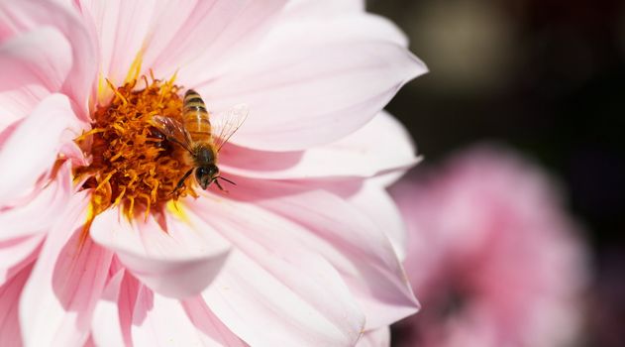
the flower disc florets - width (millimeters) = 17
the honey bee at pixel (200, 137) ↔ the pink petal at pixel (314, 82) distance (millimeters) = 17
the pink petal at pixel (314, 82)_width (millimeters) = 17
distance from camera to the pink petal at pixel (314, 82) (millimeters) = 181
